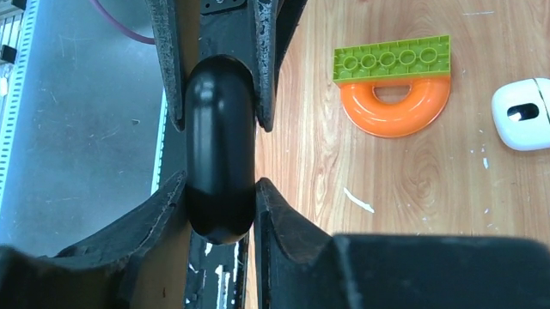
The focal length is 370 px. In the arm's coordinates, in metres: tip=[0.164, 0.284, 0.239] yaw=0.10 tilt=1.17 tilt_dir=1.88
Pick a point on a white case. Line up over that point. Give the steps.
White case: pixel (533, 112)
Where the gripper would land: (342, 209)
Offset right in the image ≈ 0.149 m
Offset up in the image ≈ 0.063 m
Image right, in the arm's axes = (cos(yaw), sin(yaw)) = (cos(0.10), sin(0.10)) = (0.995, 0.100)
Image up, in the arm's axes = (-sin(yaw), cos(yaw)) = (-0.100, 0.995)
Move = offset right × image right + offset up × image up = 0.149 × (0.995, 0.100) + 0.063 × (-0.100, 0.995) = (0.142, 0.078) m
New position = tip + move = (0.164, 0.284) + (0.142, 0.078) = (0.306, 0.362) m
Distance to move = √(0.142² + 0.078²) = 0.162 m
Already lined up (within 0.02 m)? 0.162 ≥ 0.02, so no
